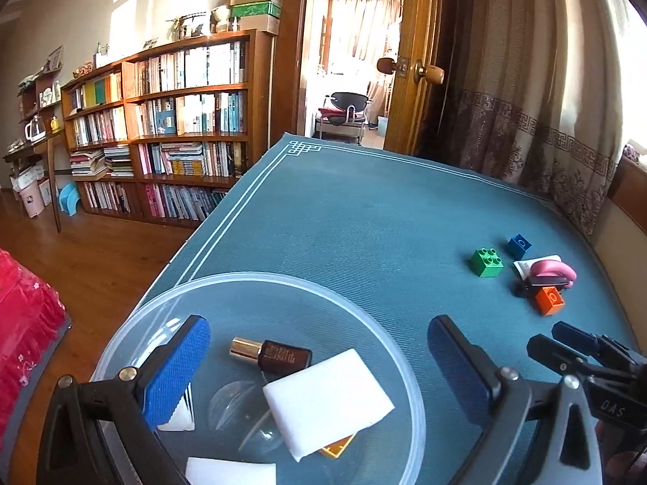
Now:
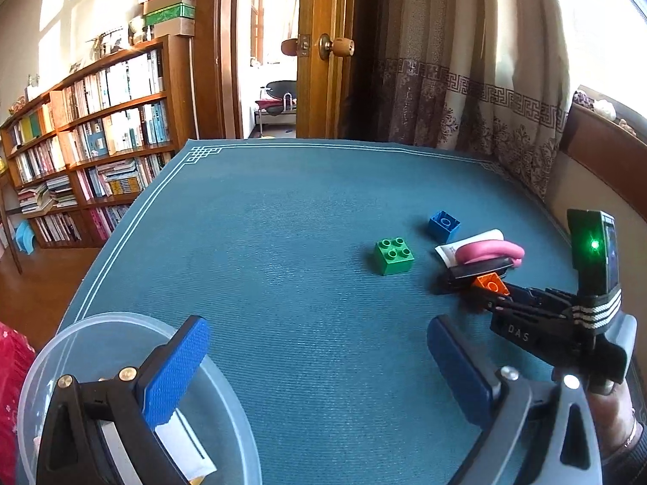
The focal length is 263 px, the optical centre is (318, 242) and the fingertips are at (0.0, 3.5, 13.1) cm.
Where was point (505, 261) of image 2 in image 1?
[563, 280]
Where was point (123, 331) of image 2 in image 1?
[272, 290]
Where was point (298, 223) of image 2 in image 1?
[406, 224]
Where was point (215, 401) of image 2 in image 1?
[377, 355]
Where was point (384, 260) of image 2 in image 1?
[483, 264]
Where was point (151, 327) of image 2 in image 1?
[307, 289]
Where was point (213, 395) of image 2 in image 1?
[376, 350]
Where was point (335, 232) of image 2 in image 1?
[438, 237]
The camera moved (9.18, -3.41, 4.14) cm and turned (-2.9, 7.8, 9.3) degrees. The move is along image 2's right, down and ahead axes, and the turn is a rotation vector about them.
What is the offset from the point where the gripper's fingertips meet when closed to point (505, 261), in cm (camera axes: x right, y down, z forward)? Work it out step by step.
In image 1: (563, 280)
Lens distortion: too large to triangulate
Estimated depth ≈ 23.7 cm
Right of the camera ≈ 20.8 cm
Down from the camera ≈ 2.2 cm
Offset = (right, down, depth) − fingertips = (20.8, 2.2, 23.7) − (0.0, 3.5, 13.1) = (20.8, -1.3, 10.6) cm
If I closed now, would that point be between the fingertips? no
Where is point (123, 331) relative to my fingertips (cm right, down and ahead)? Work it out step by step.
In image 1: (272, 290)
Lens distortion: too large to triangulate
Estimated depth ≈ 15.9 cm
Right of the camera ≈ -15.7 cm
Down from the camera ≈ 7.2 cm
Offset = (right, down, depth) − fingertips = (-15.7, 7.2, 15.9) − (0.0, 3.5, 13.1) = (-15.7, 3.7, 2.8) cm
If I closed now, would that point be between the fingertips? no
